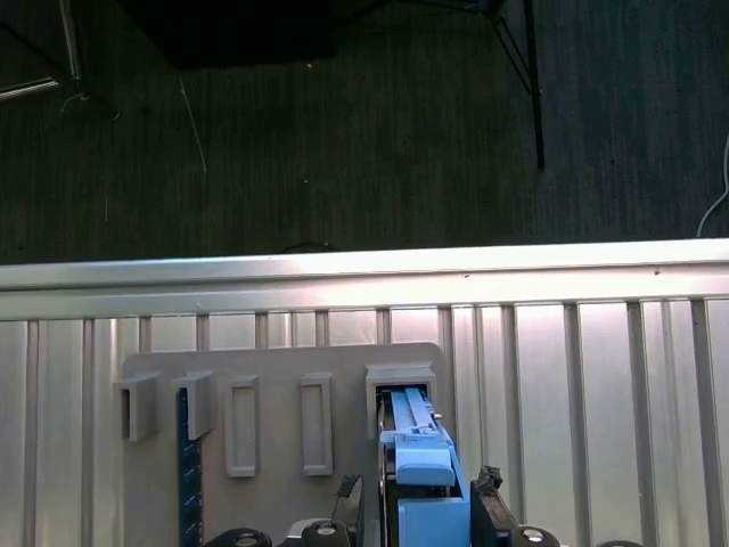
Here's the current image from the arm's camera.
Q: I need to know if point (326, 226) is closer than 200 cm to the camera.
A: Yep
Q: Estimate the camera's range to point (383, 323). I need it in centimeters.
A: 28.5 cm
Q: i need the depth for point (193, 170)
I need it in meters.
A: 1.099 m
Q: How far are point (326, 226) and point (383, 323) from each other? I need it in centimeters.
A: 80.8 cm
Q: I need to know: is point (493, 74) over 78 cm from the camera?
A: Yep
